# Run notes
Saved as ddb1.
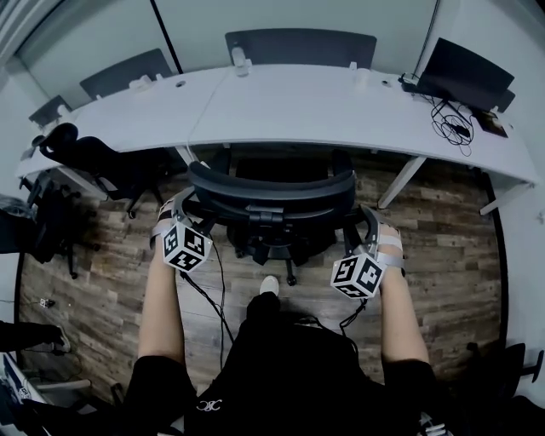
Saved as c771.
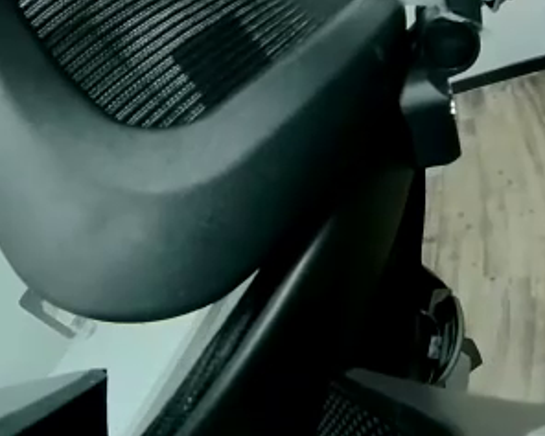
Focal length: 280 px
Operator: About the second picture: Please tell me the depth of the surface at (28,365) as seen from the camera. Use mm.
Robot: ~767 mm.
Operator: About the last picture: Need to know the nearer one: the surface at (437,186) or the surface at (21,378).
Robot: The surface at (21,378).
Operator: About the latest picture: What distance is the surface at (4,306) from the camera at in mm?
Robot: ~738 mm.
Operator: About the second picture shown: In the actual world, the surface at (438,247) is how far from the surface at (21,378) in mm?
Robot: ~1852 mm.
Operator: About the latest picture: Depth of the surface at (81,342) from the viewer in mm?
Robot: ~714 mm.
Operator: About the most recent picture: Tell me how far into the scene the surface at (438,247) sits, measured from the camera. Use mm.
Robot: ~1157 mm.
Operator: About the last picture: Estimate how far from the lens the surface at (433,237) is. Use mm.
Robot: ~1205 mm.
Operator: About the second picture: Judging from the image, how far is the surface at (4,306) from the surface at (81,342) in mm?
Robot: ~440 mm.
